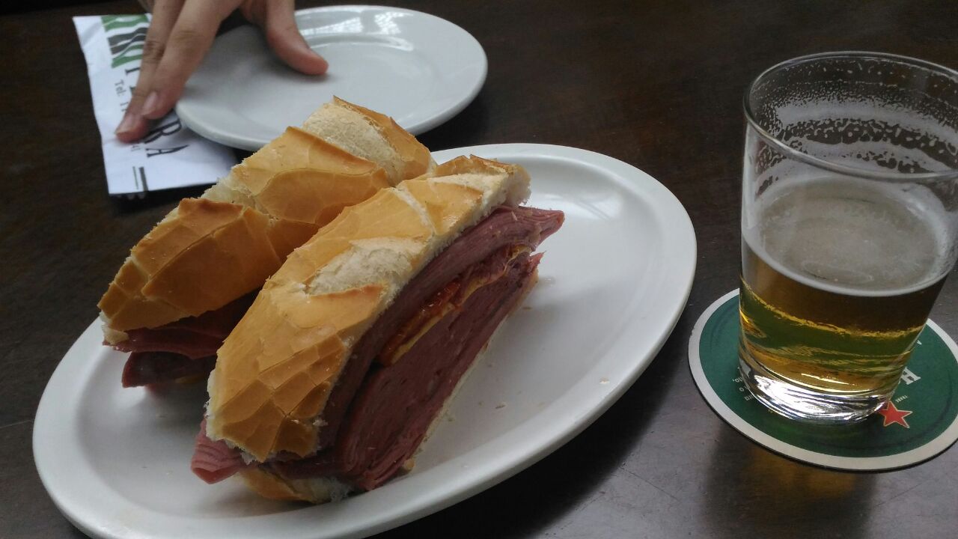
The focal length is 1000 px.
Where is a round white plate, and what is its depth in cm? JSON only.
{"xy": [358, 72], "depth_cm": 53.8}
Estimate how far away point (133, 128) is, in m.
0.478
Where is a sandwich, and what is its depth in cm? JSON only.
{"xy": [370, 332], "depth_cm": 29.2}
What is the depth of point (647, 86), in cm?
51.6
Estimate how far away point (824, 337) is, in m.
0.278
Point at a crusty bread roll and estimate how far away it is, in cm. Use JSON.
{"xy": [257, 217], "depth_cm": 33.5}
